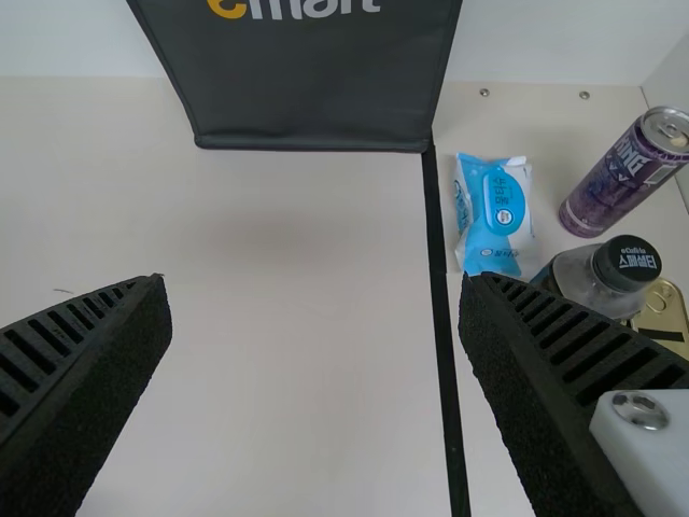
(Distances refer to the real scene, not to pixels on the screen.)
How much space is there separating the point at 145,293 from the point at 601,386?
9.5 cm

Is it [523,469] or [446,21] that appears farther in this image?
[446,21]

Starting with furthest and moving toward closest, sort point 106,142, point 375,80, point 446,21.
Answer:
point 106,142
point 375,80
point 446,21

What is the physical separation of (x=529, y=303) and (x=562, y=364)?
0.023 m

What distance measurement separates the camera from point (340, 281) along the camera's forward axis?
46.8 cm

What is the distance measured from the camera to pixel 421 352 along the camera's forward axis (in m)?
0.436

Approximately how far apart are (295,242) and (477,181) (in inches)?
8.37

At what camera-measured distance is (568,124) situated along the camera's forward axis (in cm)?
56.9

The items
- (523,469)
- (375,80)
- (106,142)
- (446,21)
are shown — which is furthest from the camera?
(106,142)

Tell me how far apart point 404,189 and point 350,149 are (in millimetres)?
86

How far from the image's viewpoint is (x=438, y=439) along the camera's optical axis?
401mm

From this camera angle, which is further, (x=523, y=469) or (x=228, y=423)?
(x=228, y=423)

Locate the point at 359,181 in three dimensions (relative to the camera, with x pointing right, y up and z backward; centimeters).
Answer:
(1.7, 9.5, -52.4)

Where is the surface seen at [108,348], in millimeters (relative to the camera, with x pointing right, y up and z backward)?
(-46, -17, -81)

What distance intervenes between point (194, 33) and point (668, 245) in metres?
0.568

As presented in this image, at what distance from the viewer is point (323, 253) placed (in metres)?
0.481

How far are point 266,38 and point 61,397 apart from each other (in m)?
0.403

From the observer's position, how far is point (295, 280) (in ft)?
1.534

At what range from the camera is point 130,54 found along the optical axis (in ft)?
1.848

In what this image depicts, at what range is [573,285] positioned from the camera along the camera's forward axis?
0.332 m

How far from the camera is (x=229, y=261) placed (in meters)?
0.476

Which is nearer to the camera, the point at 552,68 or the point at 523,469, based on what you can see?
the point at 523,469

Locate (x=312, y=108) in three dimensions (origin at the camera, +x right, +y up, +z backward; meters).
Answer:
(-0.037, 0.171, -0.482)
